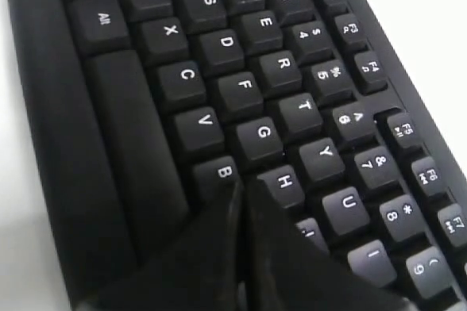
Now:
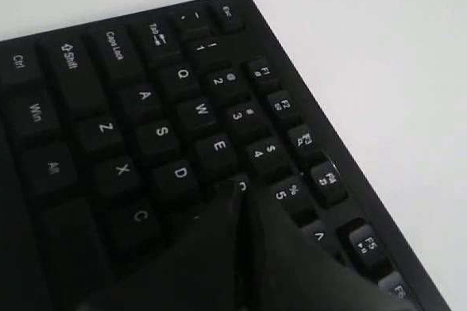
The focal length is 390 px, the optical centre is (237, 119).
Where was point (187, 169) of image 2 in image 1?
[234, 38]
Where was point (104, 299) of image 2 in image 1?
on the gripper
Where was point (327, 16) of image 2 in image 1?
out of view
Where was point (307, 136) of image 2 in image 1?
[354, 24]
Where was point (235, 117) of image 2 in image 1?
out of view
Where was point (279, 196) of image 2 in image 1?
[323, 75]
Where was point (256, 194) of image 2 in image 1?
on the gripper
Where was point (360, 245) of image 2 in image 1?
[398, 129]
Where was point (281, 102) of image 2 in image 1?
out of view
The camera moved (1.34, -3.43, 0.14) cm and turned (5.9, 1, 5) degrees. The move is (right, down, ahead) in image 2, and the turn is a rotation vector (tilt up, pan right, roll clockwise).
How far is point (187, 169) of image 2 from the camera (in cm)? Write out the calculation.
In image 1: (234, 38)
Lens distortion: small
With the camera's turn undone = (234, 38) rotated by (-5.9, -1, -5) degrees = (222, 80)
Disparity in y = 80 - 169 = -89 px
Pixels from centre = 80 - 119 = -39 px
Depth = (focal length * move down - pixels from centre * move ahead) / disparity = (390 * (-3.43) - (-39) * 0.14) / (-89) = (-1337.7 - (-5.46)) / (-89) = -1332.24 / (-89) = 15.0 cm
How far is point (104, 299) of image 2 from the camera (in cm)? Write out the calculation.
In image 1: it moves with the camera, so can't triangulate
Depth: about 5.5 cm
